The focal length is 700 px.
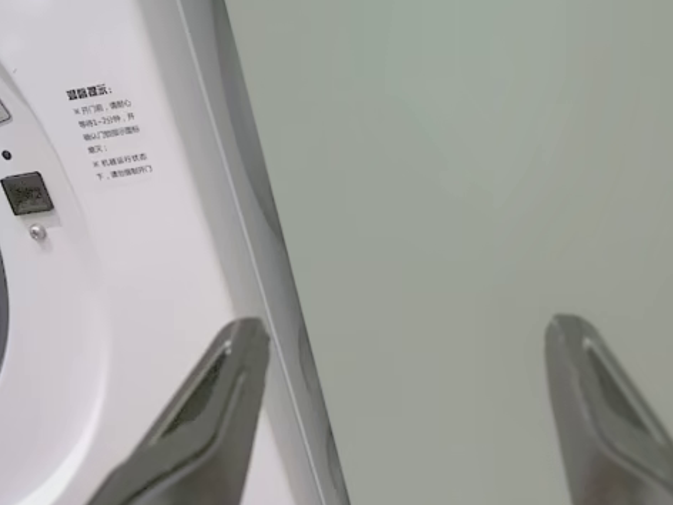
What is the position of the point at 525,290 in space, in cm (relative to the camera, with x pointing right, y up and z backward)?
(11.2, -2.3, -40.5)

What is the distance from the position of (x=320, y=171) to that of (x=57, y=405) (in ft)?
0.790

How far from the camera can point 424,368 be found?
433 millimetres

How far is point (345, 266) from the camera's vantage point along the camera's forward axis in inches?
16.06

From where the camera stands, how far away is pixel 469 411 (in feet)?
1.453

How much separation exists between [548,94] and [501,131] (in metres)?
0.030

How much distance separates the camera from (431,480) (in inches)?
18.44

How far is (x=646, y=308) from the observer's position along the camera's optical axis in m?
0.404

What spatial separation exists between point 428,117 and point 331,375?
173 mm

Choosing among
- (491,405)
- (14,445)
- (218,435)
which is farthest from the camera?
(14,445)

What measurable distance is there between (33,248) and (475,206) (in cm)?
25.9

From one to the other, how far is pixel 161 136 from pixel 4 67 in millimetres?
91

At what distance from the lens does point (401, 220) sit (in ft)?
1.293

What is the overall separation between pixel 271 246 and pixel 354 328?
70 millimetres

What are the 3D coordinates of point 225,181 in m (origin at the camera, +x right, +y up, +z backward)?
(-0.060, 0.038, -0.395)

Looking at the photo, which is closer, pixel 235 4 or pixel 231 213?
pixel 235 4

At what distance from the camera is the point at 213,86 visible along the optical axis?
0.382 metres

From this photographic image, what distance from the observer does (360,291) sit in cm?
41.4

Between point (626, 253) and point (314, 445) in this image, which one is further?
point (314, 445)

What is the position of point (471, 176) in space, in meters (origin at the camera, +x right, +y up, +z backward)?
(0.074, 0.041, -0.380)

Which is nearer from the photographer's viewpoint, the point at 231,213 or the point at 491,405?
the point at 231,213

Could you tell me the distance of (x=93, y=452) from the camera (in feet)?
1.513

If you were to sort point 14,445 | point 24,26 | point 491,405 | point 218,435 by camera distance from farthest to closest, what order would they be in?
point 14,445 → point 491,405 → point 24,26 → point 218,435
